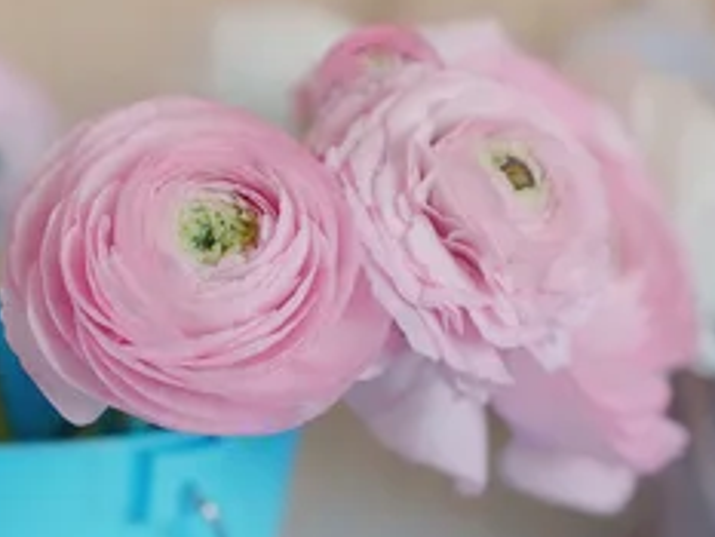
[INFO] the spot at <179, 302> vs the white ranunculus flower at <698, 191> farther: The white ranunculus flower at <698, 191>
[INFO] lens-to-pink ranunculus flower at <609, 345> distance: 512 mm
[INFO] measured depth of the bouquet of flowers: 463 mm
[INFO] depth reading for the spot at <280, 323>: 465 mm
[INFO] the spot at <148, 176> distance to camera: 471 mm
